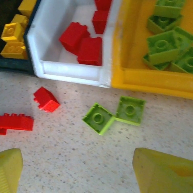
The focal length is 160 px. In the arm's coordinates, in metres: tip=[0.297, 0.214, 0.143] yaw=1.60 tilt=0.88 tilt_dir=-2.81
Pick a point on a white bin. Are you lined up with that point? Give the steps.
White bin: at (71, 72)
Going straight down, the gripper lands at: (111, 157)
Gap right in the image ≈ -0.041 m
Gap up in the image ≈ 0.114 m
Image right, in the arm's axes = (cos(yaw), sin(yaw)) = (cos(1.60), sin(1.60)) = (-0.029, 1.000)
Image up, in the arm's axes = (-sin(yaw), cos(yaw)) = (-1.000, -0.029)
Move = gap right × image right + gap up × image up = -0.041 × (-0.029, 1.000) + 0.114 × (-1.000, -0.029) = (-0.113, -0.044) m
Goal = tip + move = (0.297, 0.214) + (-0.113, -0.044) = (0.184, 0.170) m
Distance to move = √((-0.113)² + (-0.044)²) = 0.121 m
Lined up (within 0.02 m)? 0.121 ≥ 0.02, so no
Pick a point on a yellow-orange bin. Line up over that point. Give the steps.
Yellow-orange bin: at (154, 82)
Going straight down, the gripper lands at: (111, 157)
Gap right in the image ≈ 0.064 m
Gap up in the image ≈ 0.080 m
Image right, in the arm's axes = (cos(yaw), sin(yaw)) = (cos(1.60), sin(1.60)) = (-0.029, 1.000)
Image up, in the arm's axes = (-sin(yaw), cos(yaw)) = (-1.000, -0.029)
Move = gap right × image right + gap up × image up = 0.064 × (-0.029, 1.000) + 0.080 × (-1.000, -0.029) = (-0.082, 0.062) m
Goal = tip + move = (0.297, 0.214) + (-0.082, 0.062) = (0.215, 0.276) m
Distance to move = √((-0.082)² + 0.062²) = 0.103 m
Lined up before the move (within 0.02 m)? 0.103 ≥ 0.02, so no
